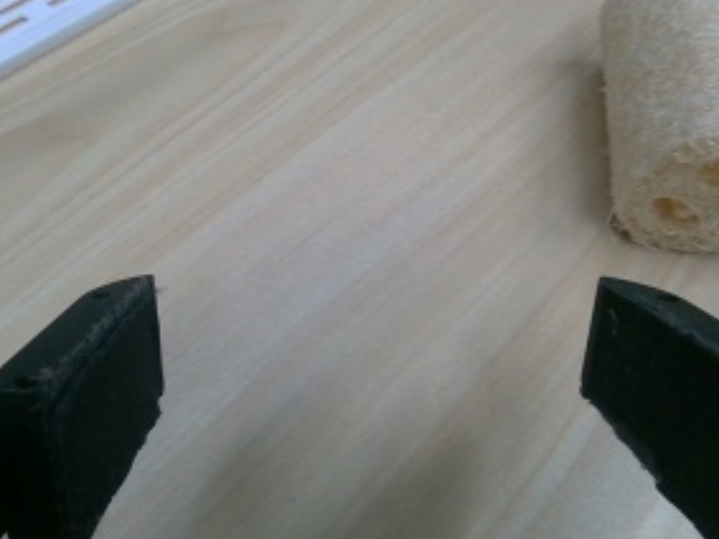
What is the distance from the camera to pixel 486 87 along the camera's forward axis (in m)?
0.188

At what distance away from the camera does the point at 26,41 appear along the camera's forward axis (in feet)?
0.591

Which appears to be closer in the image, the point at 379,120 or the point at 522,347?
the point at 522,347

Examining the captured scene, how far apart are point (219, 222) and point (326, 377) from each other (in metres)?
0.054

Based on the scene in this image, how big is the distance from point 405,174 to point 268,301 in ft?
0.190

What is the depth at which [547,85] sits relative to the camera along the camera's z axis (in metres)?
0.191

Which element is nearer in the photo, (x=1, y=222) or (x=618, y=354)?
(x=618, y=354)

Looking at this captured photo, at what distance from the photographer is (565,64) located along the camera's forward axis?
19.7 centimetres

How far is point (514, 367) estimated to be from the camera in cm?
13.8

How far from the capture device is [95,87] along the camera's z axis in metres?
0.176

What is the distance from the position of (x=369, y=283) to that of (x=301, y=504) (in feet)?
0.188

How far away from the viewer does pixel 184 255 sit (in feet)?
0.481

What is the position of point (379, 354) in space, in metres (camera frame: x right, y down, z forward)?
(0.005, 0.021, 0.137)

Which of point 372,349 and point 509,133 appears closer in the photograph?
point 372,349

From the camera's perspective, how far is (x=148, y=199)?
0.155 metres

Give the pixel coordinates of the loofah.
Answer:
(715,108)

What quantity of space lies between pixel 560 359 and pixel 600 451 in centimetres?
2.3

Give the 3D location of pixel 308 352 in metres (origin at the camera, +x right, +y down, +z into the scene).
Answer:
(-0.013, 0.020, 0.136)
